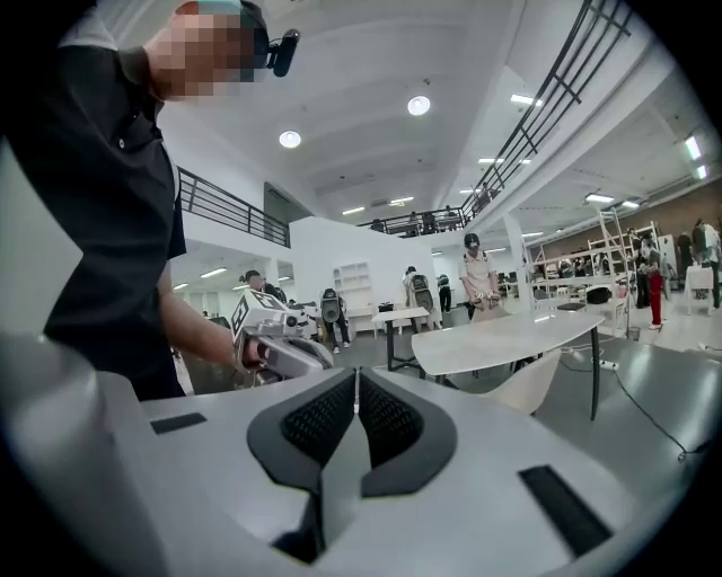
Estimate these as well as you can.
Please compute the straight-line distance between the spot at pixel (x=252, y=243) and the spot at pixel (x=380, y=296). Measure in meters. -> 3.43
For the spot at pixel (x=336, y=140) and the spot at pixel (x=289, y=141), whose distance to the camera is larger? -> spot at pixel (x=336, y=140)
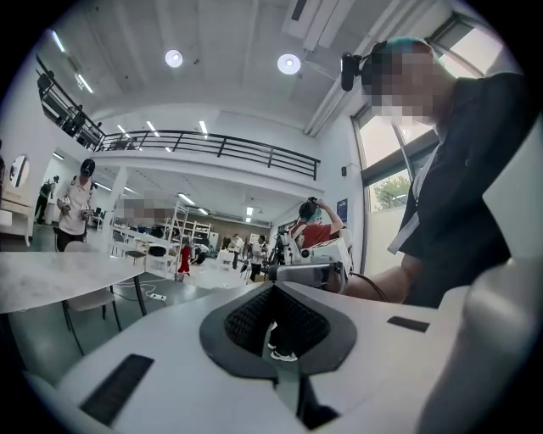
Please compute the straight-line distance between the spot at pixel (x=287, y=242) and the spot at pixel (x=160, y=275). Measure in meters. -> 3.08
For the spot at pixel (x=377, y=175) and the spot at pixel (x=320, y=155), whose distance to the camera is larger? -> spot at pixel (x=320, y=155)
